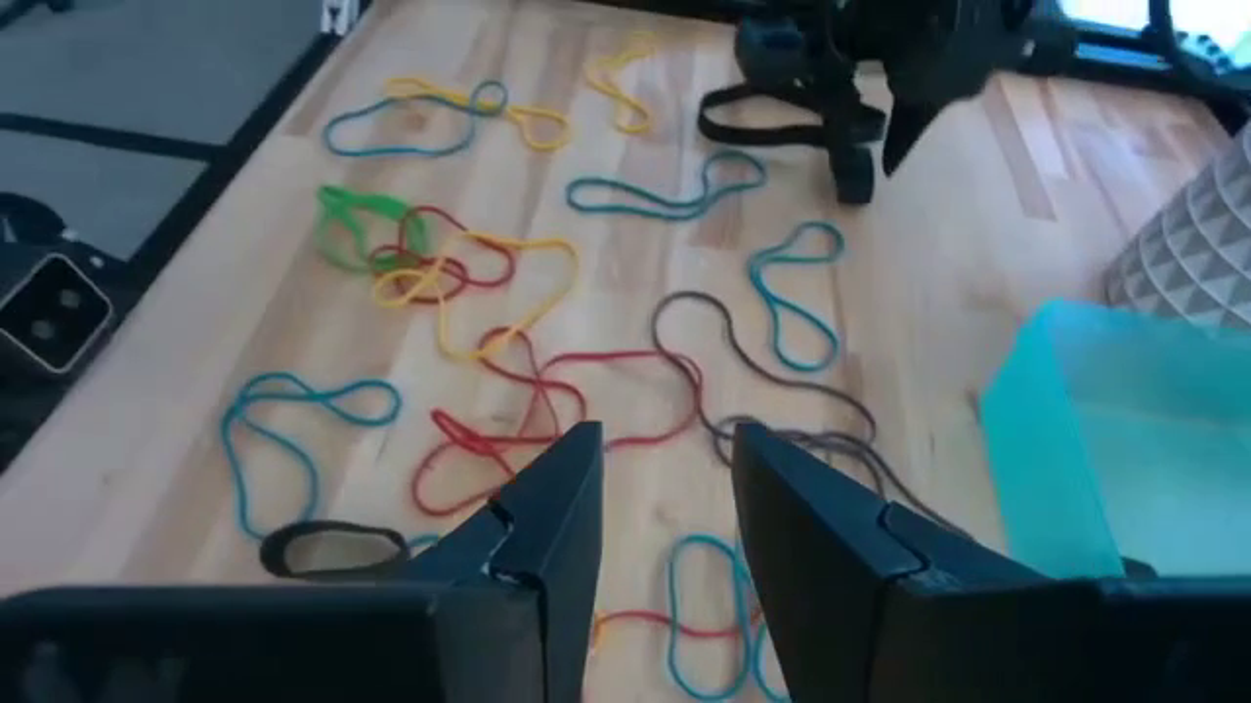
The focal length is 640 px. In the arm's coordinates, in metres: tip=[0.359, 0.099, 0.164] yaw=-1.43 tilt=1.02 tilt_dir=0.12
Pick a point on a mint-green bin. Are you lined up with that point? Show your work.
Mint-green bin: pixel (1119, 397)
Spot straight below the gripper: (634, 672)
Error right in the image ≈ 0.260 m
Error up in the image ≈ 0.135 m
Image right, in the arm's axes = (cos(yaw), sin(yaw)) = (cos(-1.43), sin(-1.43)) = (0.140, -0.990)
Image up, in the arm's axes = (-sin(yaw), cos(yaw)) = (0.990, 0.140)
Move = error right × image right + error up × image up = 0.260 × (0.140, -0.990) + 0.135 × (0.990, 0.140) = (0.170, -0.239) m
Target = tip + move = (0.359, 0.099) + (0.170, -0.239) = (0.529, -0.140) m
Distance to move = √(0.170² + (-0.239)²) = 0.293 m
Lined up (within 0.02 m)? 0.293 ≥ 0.02, so no
